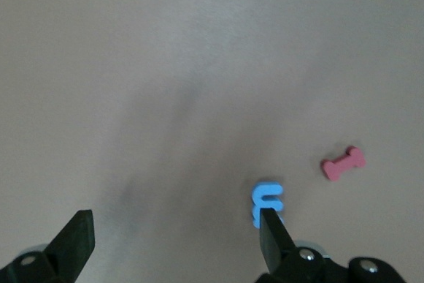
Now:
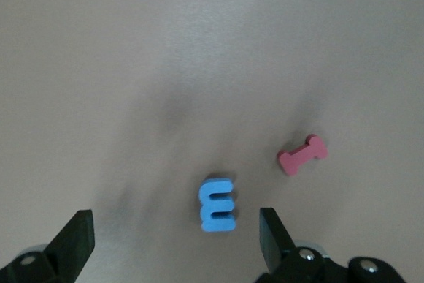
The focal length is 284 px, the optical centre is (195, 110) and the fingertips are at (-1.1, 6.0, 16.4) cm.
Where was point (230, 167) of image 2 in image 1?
[279, 172]
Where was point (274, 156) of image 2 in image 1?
[317, 164]
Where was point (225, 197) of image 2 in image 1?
[273, 198]
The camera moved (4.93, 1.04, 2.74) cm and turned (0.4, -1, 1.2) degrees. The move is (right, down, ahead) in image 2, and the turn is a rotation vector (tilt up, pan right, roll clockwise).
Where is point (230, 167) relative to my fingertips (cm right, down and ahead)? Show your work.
Same point in image 1: (279, 172)
Lens distortion: small
Corrected for the turn = (279, 172) rotated by (-0.4, 1, -1.2) degrees = (286, 173)
Parallax in x = 286 − 230 = 56 px
Pixels from centre = 286 − 195 = 91 px
Depth = (focal length × move right − pixels from centre × move ahead) ÷ parallax = (284 × 4.93 − 91 × 2.74) ÷ 56 = (1400.12 − 249.34) ÷ 56 = 1150.78 ÷ 56 = 20.5 cm
Right of the camera = (x − centre x) × depth ÷ focal length = (230 − 195) × 20.5 ÷ 284 = 2.5 cm
Down from the camera = (y − centre y) × depth ÷ focal length = (167 − 110) × 20.5 ÷ 284 = 4.1 cm
Offset = (right, down, depth) − fingertips = (2.5, 4.1, 20.5) − (-1.1, 6.0, 16.4) = (3.6, -1.9, 4.1) cm
If I closed now, would that point be between the fingertips? no
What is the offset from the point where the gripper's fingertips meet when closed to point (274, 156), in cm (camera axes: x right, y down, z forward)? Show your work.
Same point in image 1: (317, 164)
Lens distortion: small
Corrected for the turn = (317, 164) rotated by (-0.4, 1, -1.2) degrees = (324, 164)
Parallax in x = 324 − 274 = 50 px
Pixels from centre = 324 − 195 = 129 px
Depth = (focal length × move right − pixels from centre × move ahead) ÷ parallax = (284 × 4.93 − 129 × 2.74) ÷ 50 = (1400.12 − 353.46) ÷ 50 = 1046.66 ÷ 50 = 20.9 cm
Right of the camera = (x − centre x) × depth ÷ focal length = (274 − 195) × 20.9 ÷ 284 = 5.8 cm
Down from the camera = (y − centre y) × depth ÷ focal length = (156 − 110) × 20.9 ÷ 284 = 3.4 cm
Offset = (right, down, depth) − fingertips = (5.8, 3.4, 20.9) − (-1.1, 6.0, 16.4) = (6.9, -2.6, 4.5) cm
If I closed now, would that point be between the fingertips? no
